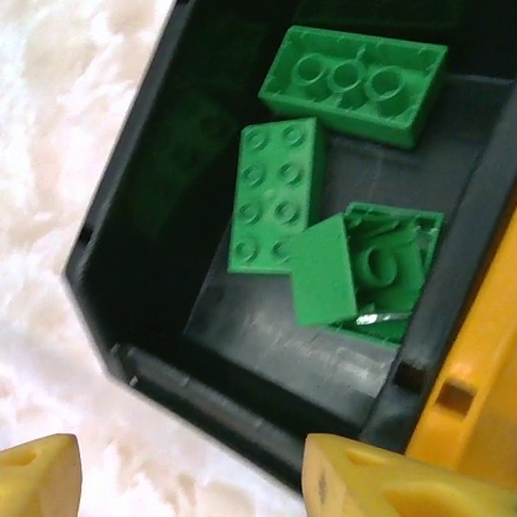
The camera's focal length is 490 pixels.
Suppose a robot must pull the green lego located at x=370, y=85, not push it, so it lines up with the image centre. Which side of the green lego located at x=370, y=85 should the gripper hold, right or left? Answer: left
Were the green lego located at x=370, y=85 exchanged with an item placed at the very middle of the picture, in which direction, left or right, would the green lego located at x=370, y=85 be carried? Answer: left
